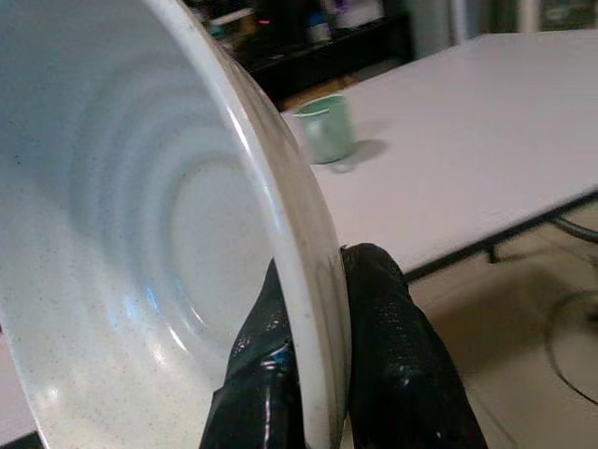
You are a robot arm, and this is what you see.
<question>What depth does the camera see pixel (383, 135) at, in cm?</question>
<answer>57.7 cm.</answer>
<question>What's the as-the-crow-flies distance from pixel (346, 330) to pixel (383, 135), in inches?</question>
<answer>21.6 in.</answer>
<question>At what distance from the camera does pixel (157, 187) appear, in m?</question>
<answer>0.141 m.</answer>
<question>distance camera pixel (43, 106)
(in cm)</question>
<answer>13.0 cm.</answer>
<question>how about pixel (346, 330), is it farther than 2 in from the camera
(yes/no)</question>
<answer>Yes.</answer>
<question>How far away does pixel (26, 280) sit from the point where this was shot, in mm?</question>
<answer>155 mm.</answer>
